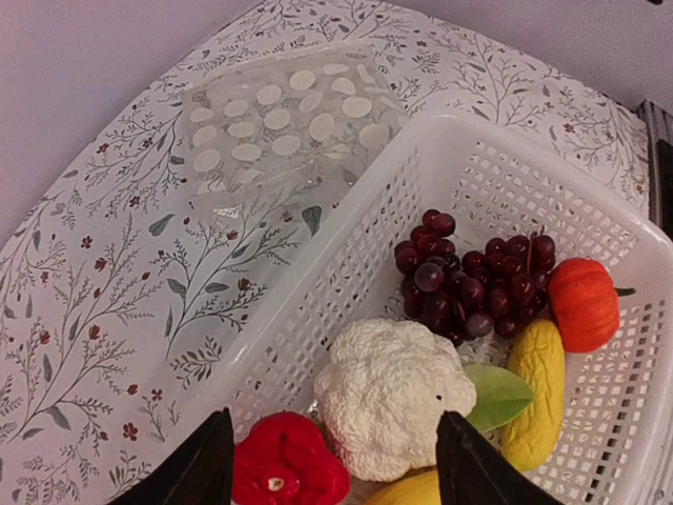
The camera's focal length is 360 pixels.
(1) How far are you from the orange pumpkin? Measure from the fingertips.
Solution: 22.1 cm
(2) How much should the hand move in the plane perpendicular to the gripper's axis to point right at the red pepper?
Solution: left: 2.6 cm; down: 9.2 cm
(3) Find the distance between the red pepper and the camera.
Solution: 16.9 cm
